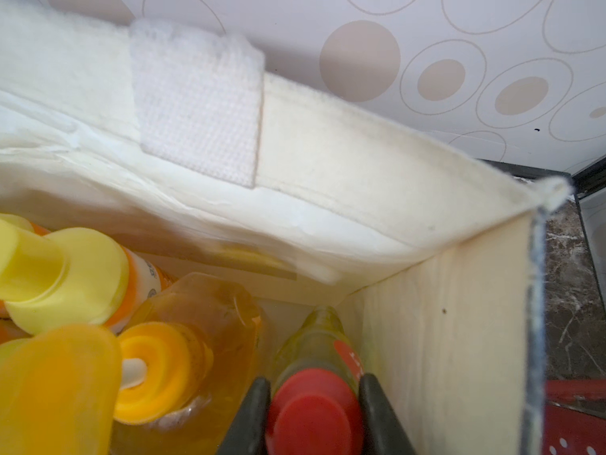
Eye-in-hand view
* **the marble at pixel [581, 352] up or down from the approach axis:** down
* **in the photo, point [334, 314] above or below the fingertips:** above
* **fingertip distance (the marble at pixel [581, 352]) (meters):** 0.437
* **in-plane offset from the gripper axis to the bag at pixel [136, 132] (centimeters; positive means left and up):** [5.7, 7.8]
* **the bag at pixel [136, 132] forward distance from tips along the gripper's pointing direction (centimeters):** 2.5
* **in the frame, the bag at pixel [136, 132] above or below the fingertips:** above
